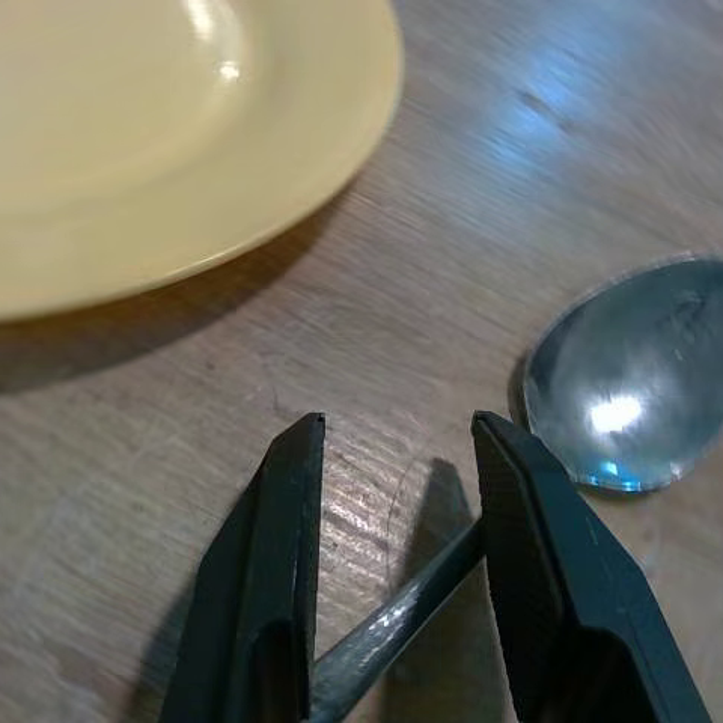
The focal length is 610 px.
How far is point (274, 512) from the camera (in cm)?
7.6
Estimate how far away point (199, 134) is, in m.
0.129
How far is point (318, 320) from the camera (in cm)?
12.1
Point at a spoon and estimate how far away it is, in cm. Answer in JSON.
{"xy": [645, 371], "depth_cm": 11.9}
